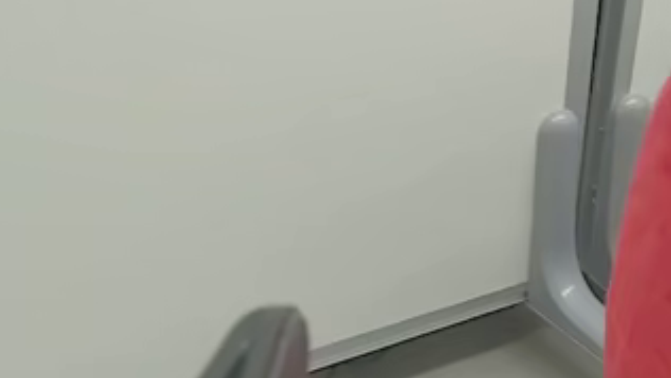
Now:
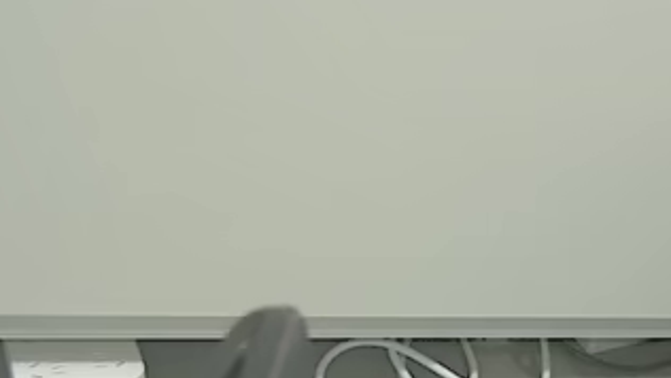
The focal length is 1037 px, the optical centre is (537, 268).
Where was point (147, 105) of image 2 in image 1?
out of view
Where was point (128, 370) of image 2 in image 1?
out of view
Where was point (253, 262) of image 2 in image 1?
out of view
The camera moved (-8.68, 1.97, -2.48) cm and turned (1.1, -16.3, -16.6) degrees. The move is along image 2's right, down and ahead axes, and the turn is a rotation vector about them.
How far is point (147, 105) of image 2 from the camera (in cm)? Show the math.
Same point in image 1: out of view, so can't triangulate
Depth by eye ≈ 67.4 cm
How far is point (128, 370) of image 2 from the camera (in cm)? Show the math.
Same point in image 1: out of view, so can't triangulate
Depth by eye ≈ 78.5 cm
